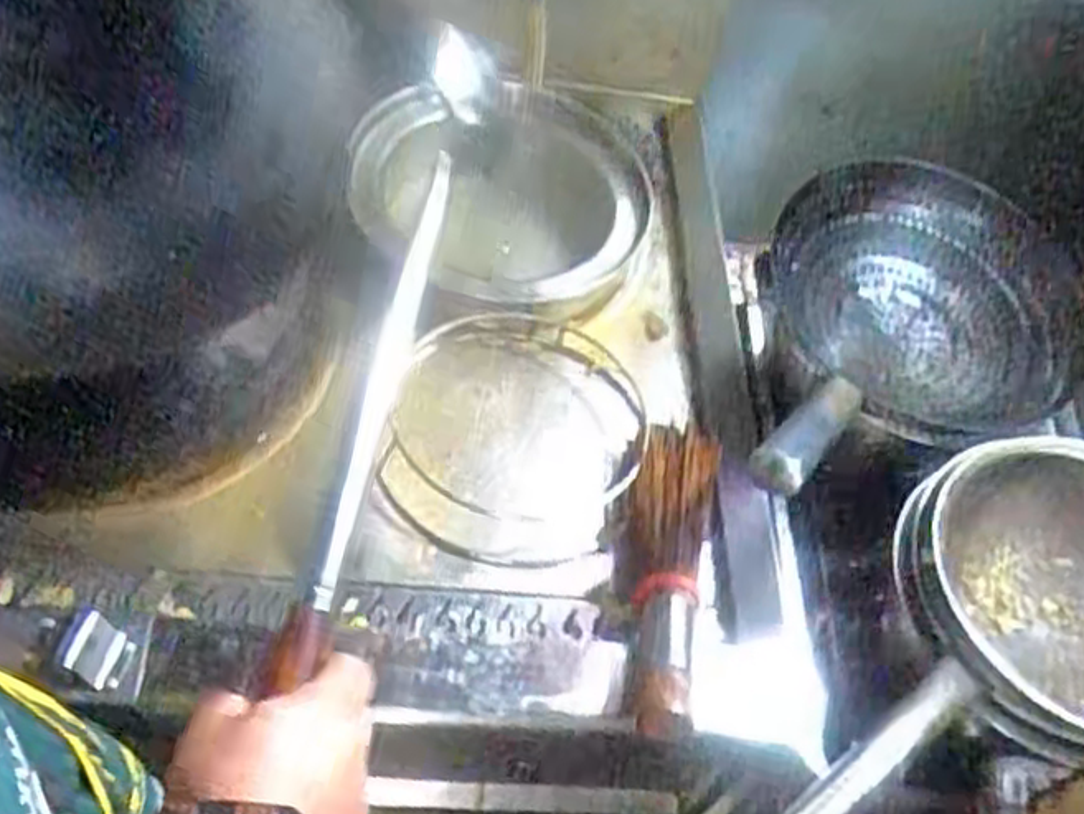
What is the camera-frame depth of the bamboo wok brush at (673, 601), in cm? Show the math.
Opposite edges: (679, 427), (646, 736)
True size across the view ≈ 24.5 cm
Size in the image = √((679 - 646)² + (736 - 427)²) = 311 px
Focal length ≈ 1130 px
Distance from the camera = focal length · true size / size in the image = 1130 · 24.5 / 311 = 89.0 cm
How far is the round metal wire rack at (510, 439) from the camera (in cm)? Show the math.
Opposite edges: (377, 464), (640, 463)
True size across the view ≈ 22.7 cm
Size in the image = √((640 - 377)² + (464 - 463)²) = 263 px
Distance from the camera = focal length · true size / size in the image = 1130 · 22.7 / 263 = 97.5 cm
